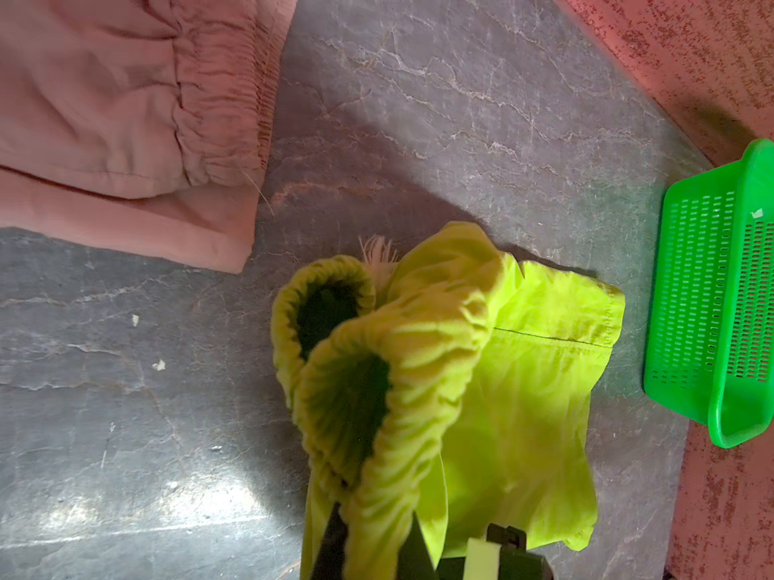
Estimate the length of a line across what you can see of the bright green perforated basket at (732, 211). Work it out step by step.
Actual size ≈ 31.4 cm
Edges: (708, 428), (740, 160)
Size in the image = √((740 − 708)² + (428 − 160)²) = 270 px
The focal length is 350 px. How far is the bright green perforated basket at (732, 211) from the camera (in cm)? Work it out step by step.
Depth = focal length × actual size ÷ size in the image = 350 × 31.4 ÷ 270 = 40.7 cm
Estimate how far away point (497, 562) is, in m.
0.205
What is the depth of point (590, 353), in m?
0.401
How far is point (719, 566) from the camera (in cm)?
62.6
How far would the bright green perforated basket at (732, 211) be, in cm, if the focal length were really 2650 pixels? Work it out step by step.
Depth = focal length × actual size ÷ size in the image = 2650 × 31.4 ÷ 270 = 308.2 cm
